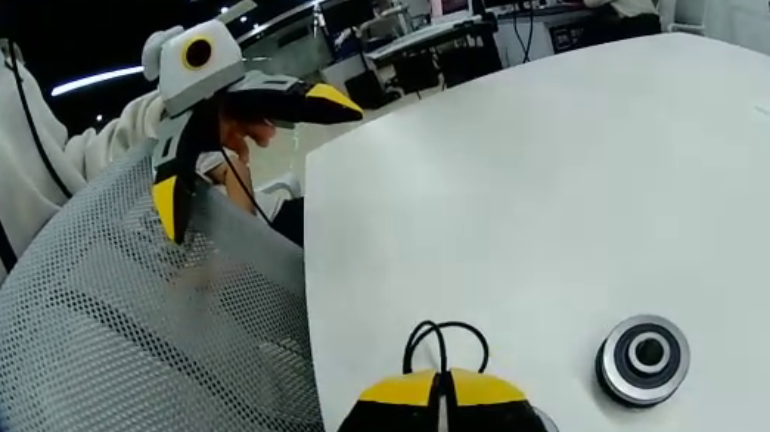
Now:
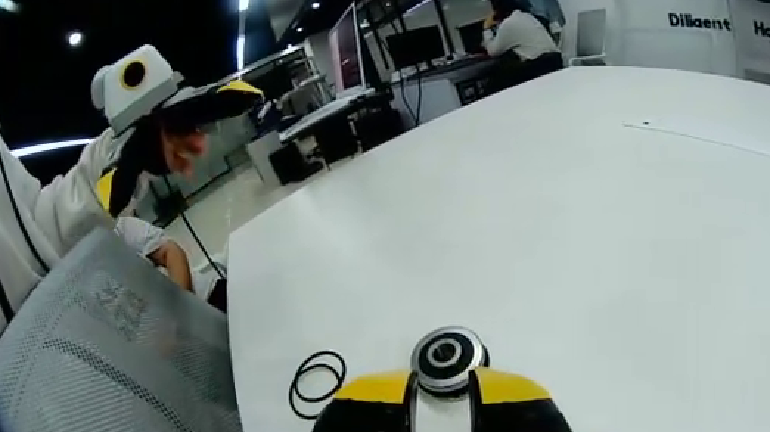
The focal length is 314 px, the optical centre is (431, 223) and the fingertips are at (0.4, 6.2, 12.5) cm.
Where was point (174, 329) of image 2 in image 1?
[228, 262]
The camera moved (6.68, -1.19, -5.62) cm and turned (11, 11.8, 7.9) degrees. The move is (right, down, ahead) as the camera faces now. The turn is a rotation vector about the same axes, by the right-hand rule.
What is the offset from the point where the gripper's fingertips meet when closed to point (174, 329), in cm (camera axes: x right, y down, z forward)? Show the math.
Same point in image 1: (228, 262)
Lens distortion: too large to triangulate
Depth by eye: about 21.3 cm
Right of the camera: about -24.8 cm
Down from the camera: about 10.2 cm
Offset = (right, down, depth) - fingertips = (-24.8, 10.2, 21.3) - (0.4, 6.2, 12.5) = (-25.2, 4.0, 8.8) cm
If I closed now, would that point be between the fingertips? no
